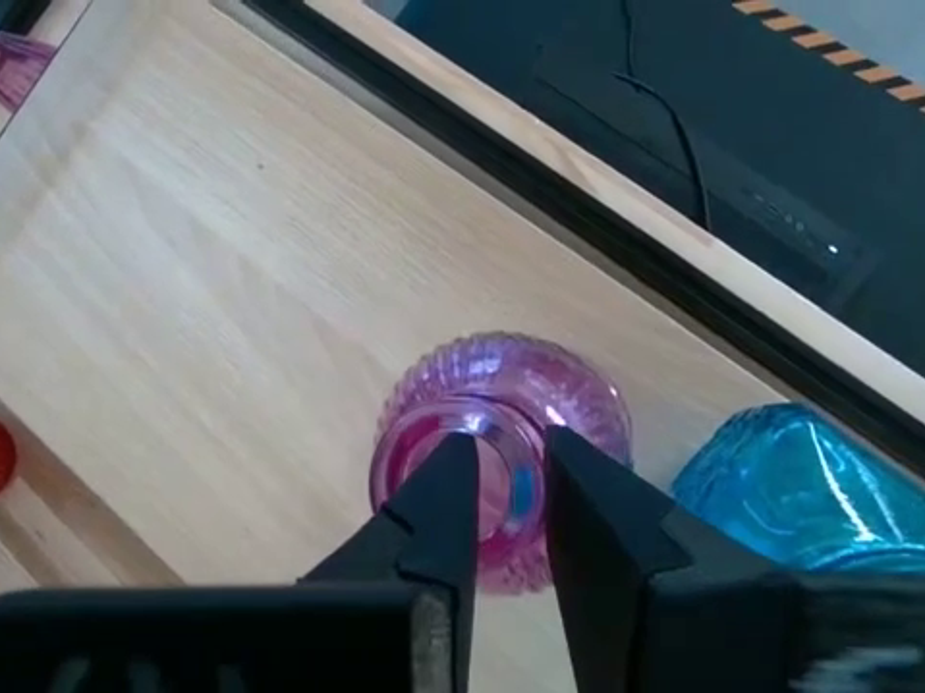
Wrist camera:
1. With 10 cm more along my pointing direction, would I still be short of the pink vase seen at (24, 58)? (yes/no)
Yes.
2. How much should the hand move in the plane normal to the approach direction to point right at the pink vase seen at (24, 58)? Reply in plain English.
Aligning the claw with the pink vase seen at (24, 58) in the end effector's frame takes 26.1 cm left and 8.7 cm up.
